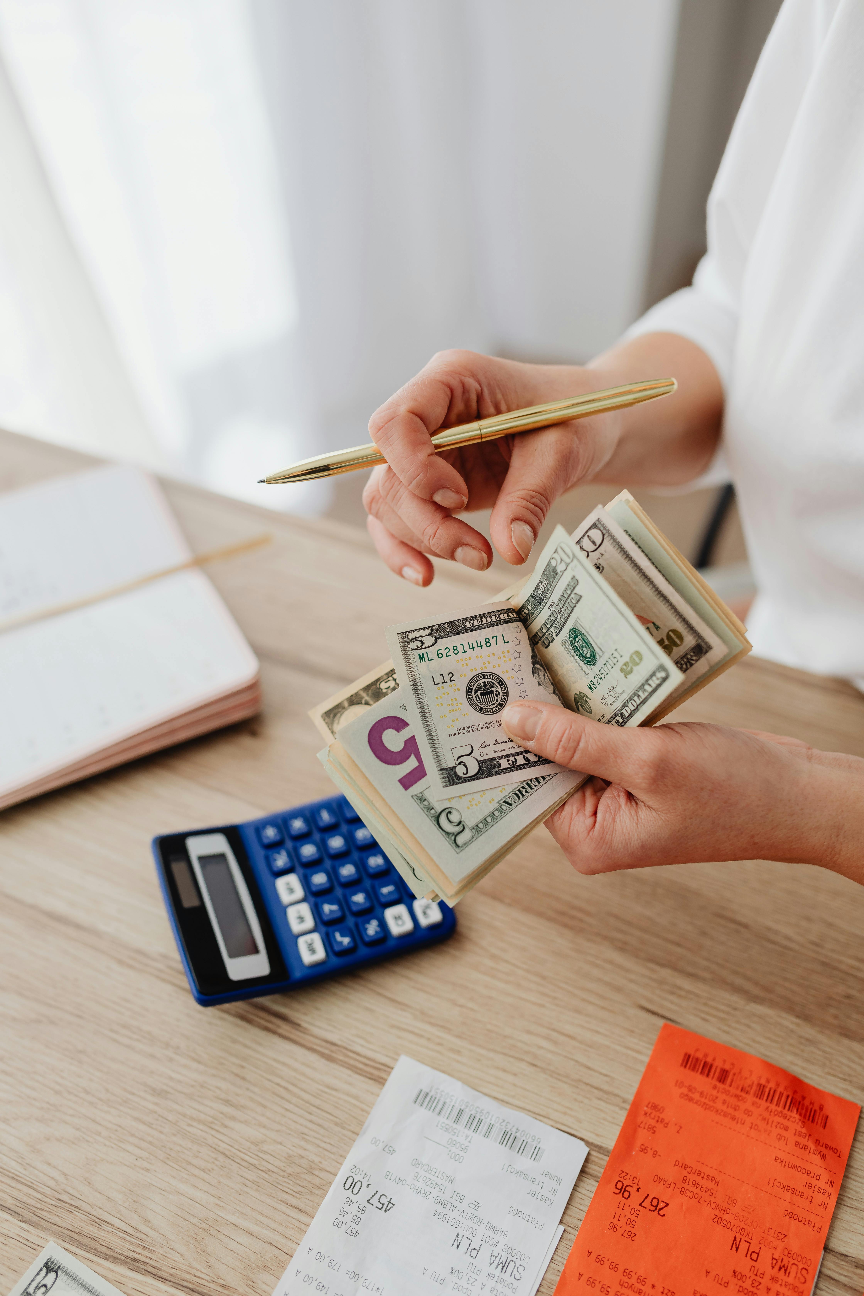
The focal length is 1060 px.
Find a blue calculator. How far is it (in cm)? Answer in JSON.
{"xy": [288, 901], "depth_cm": 38.1}
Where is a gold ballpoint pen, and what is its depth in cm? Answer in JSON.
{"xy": [483, 429], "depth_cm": 38.2}
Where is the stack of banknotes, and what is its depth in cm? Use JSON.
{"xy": [504, 655], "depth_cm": 35.5}
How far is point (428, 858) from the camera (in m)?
0.338
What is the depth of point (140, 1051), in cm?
35.2
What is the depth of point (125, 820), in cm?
41.5
